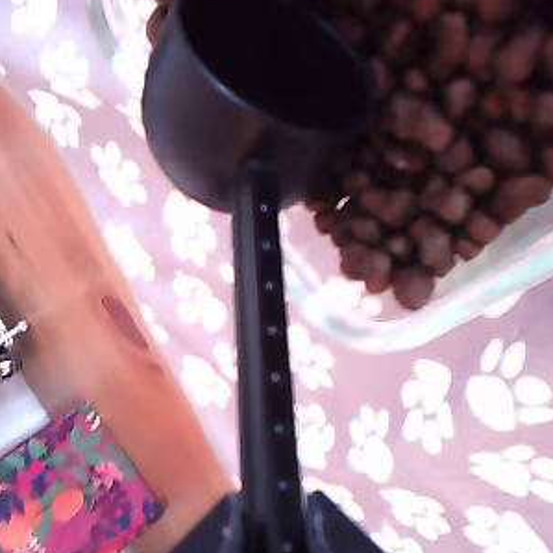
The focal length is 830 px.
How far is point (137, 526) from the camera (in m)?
0.568
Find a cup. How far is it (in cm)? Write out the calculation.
Pixel: (252, 76)
Opposite edges: (168, 178), (314, 15)
Apparent size = √((314 - 168)² + (178 - 15)²) = 219 px
Actual size ≈ 4.5 cm
Depth = focal length · actual size / apparent size = 830 · 4.5 / 219 = 17.1 cm
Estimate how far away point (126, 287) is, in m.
0.428
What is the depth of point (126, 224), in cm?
38.3
